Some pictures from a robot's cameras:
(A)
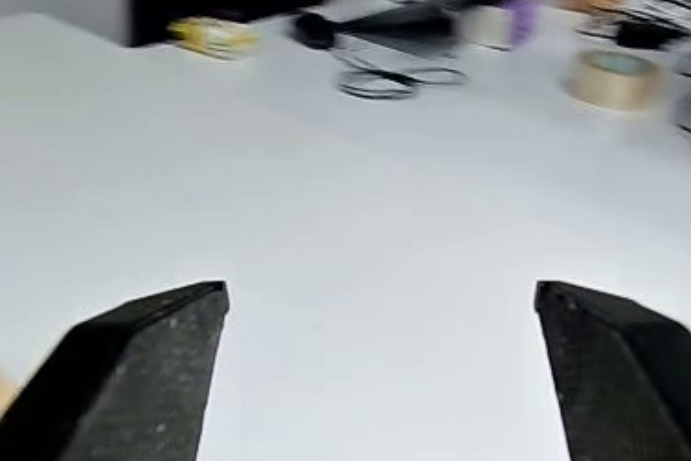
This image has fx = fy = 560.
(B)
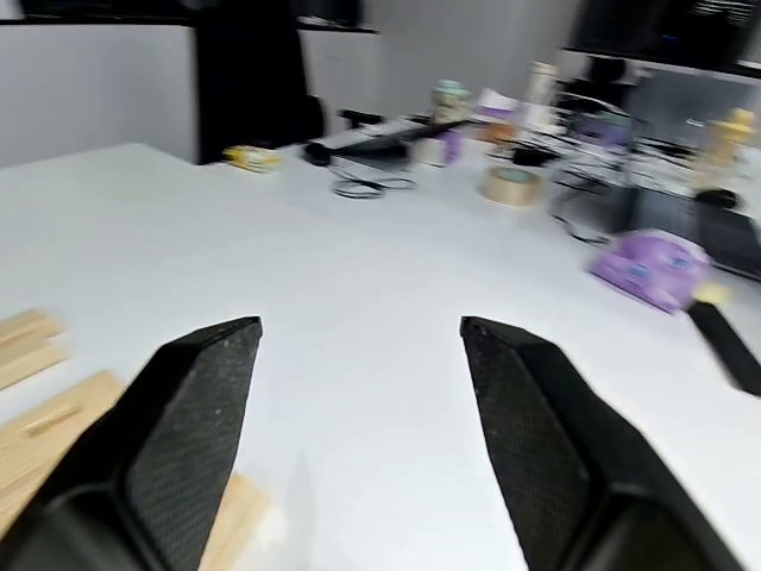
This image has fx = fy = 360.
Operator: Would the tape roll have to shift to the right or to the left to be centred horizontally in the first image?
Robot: left
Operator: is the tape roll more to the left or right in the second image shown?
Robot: right
